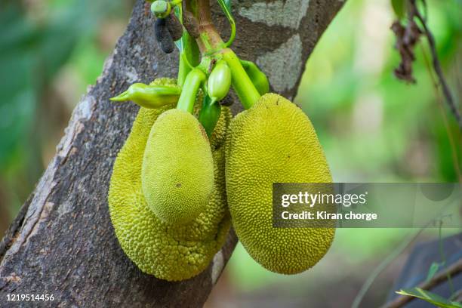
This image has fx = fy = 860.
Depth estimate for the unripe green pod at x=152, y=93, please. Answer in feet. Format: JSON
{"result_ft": 5.4}
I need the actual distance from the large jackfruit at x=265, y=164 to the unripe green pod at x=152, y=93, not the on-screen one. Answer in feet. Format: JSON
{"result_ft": 0.8}
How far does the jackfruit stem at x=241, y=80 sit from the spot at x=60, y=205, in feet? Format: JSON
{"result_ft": 1.6}
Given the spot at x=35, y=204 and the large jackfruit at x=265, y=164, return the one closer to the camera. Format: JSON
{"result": "large jackfruit at x=265, y=164"}
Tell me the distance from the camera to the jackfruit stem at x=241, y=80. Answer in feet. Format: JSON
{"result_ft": 5.6}
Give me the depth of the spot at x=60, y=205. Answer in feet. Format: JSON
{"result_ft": 6.1}
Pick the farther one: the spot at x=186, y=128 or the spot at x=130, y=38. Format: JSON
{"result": "spot at x=130, y=38"}
